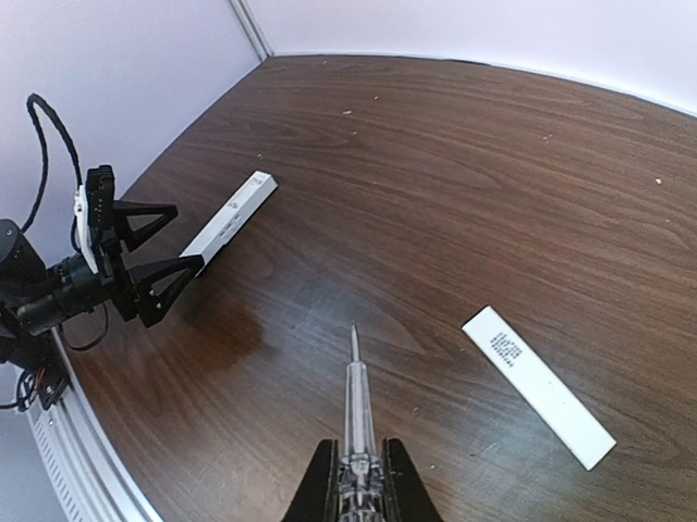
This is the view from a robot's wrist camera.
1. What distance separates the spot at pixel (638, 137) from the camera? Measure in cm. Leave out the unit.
33.1
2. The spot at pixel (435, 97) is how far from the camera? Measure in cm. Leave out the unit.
46.8
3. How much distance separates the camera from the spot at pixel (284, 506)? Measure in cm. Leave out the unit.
24.1
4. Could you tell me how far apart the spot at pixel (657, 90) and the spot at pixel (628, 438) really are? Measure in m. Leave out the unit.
0.447
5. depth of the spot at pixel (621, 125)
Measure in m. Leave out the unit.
0.348
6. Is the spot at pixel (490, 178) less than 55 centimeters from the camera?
yes
